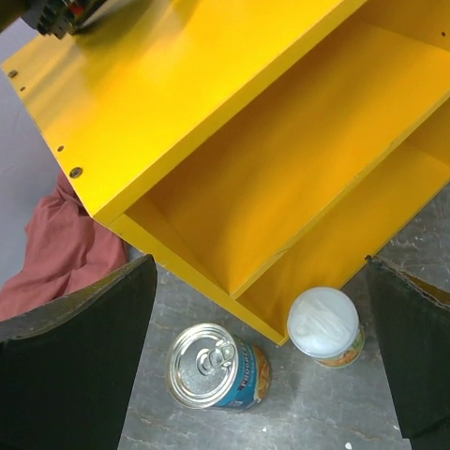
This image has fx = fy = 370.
gripper opening for the white-lidded can at 324,327: 7.2 cm
required jaw opening for the wide can at 214,370: 7.9 cm
